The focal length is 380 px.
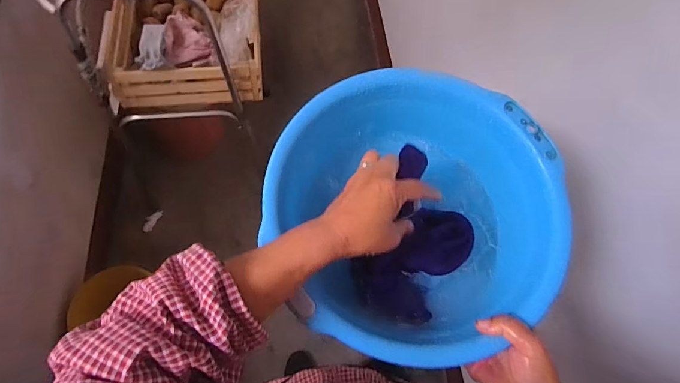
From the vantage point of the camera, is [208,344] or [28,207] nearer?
[208,344]

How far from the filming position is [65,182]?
1.062m

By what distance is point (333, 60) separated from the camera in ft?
5.885

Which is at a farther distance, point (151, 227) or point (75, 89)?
point (151, 227)

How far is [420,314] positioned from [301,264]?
0.655ft

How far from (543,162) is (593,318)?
1.116ft

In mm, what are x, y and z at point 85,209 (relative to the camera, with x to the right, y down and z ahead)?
(-810, 56, 1151)

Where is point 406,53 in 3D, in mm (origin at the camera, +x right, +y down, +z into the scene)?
(245, -516, 1441)

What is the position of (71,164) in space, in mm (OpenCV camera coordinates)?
(-816, -81, 1096)

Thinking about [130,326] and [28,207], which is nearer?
[130,326]

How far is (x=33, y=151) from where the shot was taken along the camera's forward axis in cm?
94.4

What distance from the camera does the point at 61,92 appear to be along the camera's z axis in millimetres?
1059

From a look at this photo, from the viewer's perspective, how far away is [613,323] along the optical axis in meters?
0.597

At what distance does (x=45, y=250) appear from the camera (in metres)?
0.958

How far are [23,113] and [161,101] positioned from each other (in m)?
0.345

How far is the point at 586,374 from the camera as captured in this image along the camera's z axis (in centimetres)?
63.1

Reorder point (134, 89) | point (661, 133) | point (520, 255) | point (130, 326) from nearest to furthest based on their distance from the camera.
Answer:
1. point (130, 326)
2. point (520, 255)
3. point (661, 133)
4. point (134, 89)

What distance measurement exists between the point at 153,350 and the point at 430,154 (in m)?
0.426

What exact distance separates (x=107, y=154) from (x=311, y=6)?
49.37 inches

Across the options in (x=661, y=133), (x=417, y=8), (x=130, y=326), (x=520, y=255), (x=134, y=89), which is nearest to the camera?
(x=130, y=326)

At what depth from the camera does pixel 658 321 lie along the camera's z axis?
537 mm

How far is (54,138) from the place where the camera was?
1.026 m

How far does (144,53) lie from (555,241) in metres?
0.909
